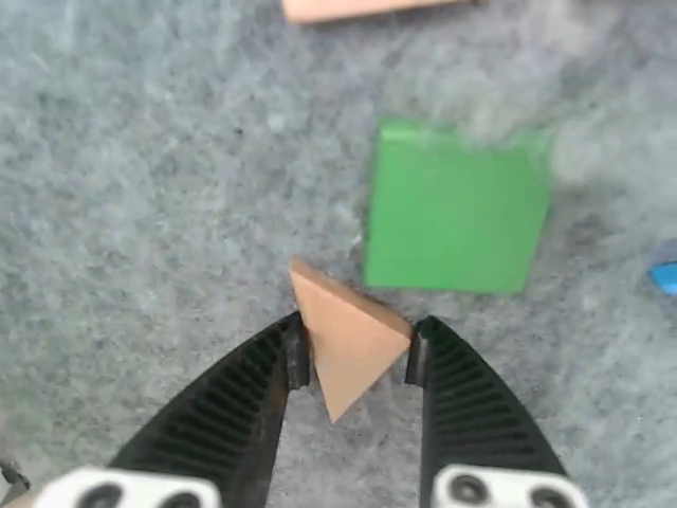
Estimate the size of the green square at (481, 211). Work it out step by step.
Real span ≈ 3.6 cm
Opposite edges: (371, 201), (544, 217)
Span in pixels = sqrt((544 - 371)^2 + (217 - 201)^2) = 174 px
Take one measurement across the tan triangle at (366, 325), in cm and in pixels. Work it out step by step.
Real span ≈ 2.2 cm
Opposite edges: (311, 341), (400, 316)
Span in pixels = sqrt((400 - 311)^2 + (341 - 316)^2) = 92 px
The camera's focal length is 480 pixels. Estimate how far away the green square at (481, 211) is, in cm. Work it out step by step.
Distance = focal length * real span / span in pixels = 480 * 3.6 / 174 = 9.9 cm
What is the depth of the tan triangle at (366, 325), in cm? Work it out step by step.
Distance = focal length * real span / span in pixels = 480 * 2.2 / 92 = 11.5 cm
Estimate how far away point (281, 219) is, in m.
0.107
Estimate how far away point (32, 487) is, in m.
0.145
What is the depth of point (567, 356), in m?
0.125
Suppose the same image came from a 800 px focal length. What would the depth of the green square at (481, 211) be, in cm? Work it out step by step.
Distance = focal length * real span / span in pixels = 800 * 3.6 / 174 = 16.6 cm
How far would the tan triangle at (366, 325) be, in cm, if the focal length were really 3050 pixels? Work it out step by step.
Distance = focal length * real span / span in pixels = 3050 * 2.2 / 92 = 72.9 cm
